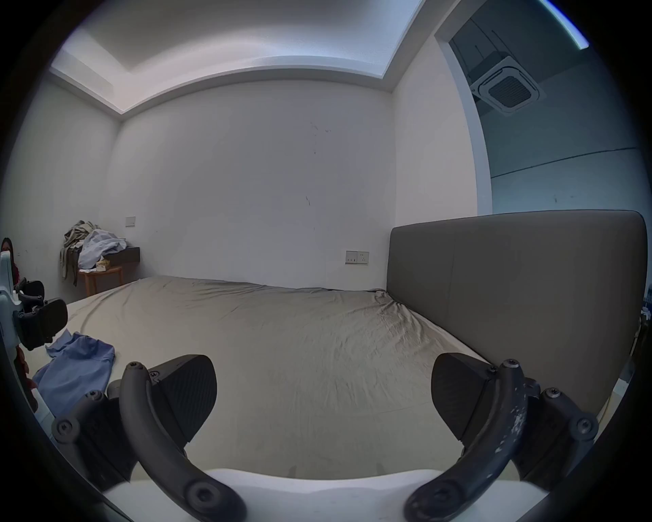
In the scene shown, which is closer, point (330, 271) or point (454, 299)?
point (454, 299)

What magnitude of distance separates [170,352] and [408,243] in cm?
124.6

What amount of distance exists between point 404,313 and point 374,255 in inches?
22.32

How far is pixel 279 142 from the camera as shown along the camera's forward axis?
1.283m

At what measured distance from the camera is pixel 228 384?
0.375 m

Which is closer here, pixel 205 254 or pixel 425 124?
pixel 425 124

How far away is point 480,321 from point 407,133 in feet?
4.290

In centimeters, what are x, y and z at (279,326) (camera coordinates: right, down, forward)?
(-19.2, 26.6, 75.0)

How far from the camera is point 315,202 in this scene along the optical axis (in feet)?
4.440

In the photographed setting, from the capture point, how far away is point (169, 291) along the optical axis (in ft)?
3.091

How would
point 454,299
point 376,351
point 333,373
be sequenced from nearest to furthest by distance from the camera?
1. point 333,373
2. point 376,351
3. point 454,299

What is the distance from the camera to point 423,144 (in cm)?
95.1

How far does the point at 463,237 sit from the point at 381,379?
588 millimetres

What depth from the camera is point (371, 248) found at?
1418mm

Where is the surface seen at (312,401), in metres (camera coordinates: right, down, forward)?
(-0.032, 0.321, 0.368)

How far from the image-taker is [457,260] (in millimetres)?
651

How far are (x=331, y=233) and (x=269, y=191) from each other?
555mm

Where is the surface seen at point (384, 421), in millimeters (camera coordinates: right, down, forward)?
(124, 339, 304)

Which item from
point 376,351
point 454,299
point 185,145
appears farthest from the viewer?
point 185,145

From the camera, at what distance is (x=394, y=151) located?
1.352 m

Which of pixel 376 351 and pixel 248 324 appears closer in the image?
pixel 376 351

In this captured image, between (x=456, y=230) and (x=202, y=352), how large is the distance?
1.016 m

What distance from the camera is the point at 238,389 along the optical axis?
1.206ft
